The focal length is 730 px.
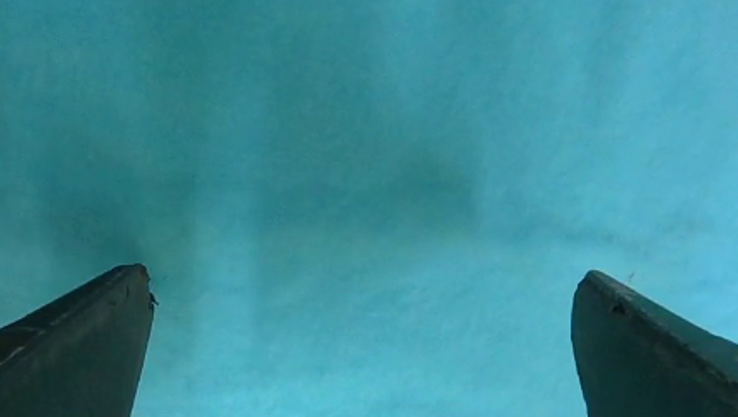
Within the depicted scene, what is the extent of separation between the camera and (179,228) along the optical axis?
0.504 ft

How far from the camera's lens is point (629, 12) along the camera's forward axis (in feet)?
0.55

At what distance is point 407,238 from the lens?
0.17 meters

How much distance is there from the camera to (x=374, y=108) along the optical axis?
0.16m

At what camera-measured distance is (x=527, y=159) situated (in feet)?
0.57

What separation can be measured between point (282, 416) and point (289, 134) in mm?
72

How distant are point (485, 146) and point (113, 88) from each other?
8.2cm

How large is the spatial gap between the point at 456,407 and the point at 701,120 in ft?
0.32

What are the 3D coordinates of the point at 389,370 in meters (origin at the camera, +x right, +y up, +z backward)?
(0.005, -0.041, -0.185)

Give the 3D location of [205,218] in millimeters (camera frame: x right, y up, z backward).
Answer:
(-35, -2, -155)

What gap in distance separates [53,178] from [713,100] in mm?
157

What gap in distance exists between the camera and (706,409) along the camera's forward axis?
0.300 ft

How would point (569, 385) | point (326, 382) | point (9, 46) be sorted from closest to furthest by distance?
point (9, 46), point (326, 382), point (569, 385)

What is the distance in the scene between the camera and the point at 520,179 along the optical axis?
0.18 metres

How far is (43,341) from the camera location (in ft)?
0.34

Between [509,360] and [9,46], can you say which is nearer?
[9,46]

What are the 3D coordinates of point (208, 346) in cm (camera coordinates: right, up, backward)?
(-3.7, -3.2, -16.7)

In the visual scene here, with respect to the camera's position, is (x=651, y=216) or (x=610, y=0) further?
(x=651, y=216)

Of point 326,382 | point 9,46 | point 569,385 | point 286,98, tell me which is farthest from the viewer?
point 569,385

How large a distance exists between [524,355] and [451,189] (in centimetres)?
5.6

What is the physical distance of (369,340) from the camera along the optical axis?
18.0cm

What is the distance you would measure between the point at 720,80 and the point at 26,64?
160 mm
